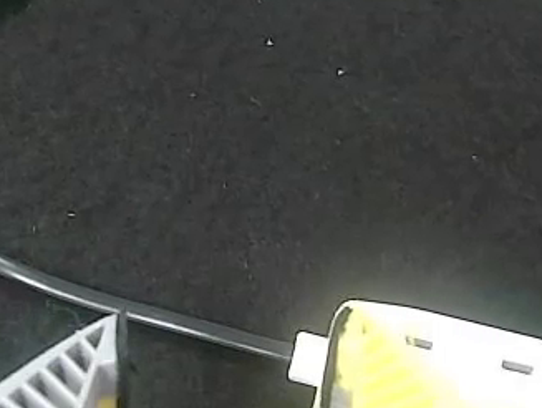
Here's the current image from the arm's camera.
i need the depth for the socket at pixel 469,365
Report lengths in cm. 16.9 cm.
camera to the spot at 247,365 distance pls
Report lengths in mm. 181 mm.
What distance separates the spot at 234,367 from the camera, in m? 0.181 m.
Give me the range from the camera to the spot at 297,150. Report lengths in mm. 215 mm.
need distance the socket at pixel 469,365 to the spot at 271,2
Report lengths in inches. 5.2 in.
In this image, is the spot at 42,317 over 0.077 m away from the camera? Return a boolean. True
